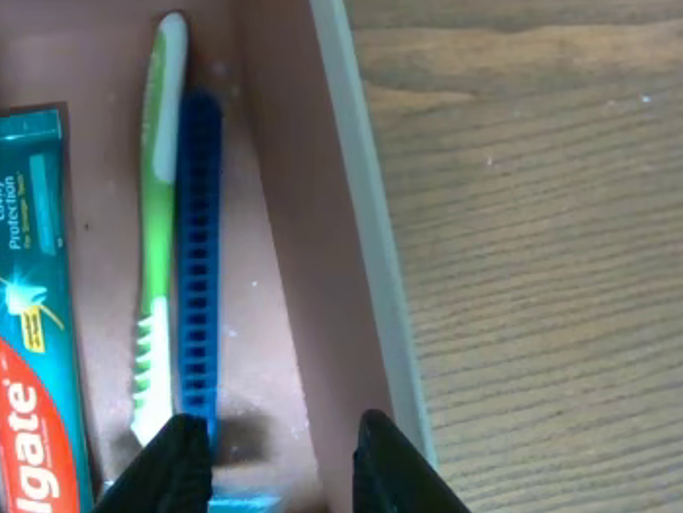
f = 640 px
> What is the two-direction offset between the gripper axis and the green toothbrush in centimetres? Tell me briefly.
Shift it 2.7 cm to the left and 3.2 cm up.
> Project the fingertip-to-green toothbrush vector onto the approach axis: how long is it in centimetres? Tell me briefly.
10.6 cm in the pointing direction.
